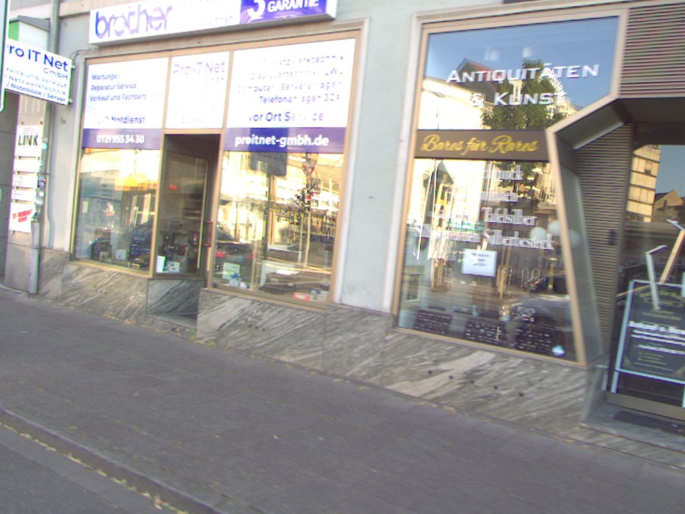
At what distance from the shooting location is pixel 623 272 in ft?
16.2

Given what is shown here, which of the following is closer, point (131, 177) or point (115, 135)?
point (115, 135)

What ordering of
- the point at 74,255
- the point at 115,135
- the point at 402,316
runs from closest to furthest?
the point at 402,316 < the point at 115,135 < the point at 74,255

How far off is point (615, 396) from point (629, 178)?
1879 millimetres

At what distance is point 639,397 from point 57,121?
8.35 meters

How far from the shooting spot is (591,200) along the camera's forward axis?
5028 millimetres

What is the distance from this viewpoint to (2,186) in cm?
1060

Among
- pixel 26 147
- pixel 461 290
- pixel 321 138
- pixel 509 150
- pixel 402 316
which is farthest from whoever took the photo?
pixel 26 147

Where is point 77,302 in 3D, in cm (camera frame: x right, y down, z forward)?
(-355, 60, 826)

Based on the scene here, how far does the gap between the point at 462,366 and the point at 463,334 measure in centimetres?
97

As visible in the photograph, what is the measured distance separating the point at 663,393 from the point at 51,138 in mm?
8677

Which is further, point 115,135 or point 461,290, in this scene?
point 115,135

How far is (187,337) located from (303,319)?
5.61ft

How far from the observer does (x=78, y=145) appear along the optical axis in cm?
850

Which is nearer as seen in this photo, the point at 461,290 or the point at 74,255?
the point at 461,290

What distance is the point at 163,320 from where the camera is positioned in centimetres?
722

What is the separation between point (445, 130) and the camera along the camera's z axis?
5.08m

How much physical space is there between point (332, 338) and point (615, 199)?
9.45ft

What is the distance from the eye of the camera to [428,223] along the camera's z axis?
5.55 m

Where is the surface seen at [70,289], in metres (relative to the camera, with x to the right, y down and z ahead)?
(-3.69, 0.44, 8.36)

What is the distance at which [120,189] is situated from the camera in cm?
902

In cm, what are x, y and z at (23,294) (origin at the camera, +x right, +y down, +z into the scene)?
(-468, 54, 911)

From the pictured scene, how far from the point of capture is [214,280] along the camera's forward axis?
22.4 feet
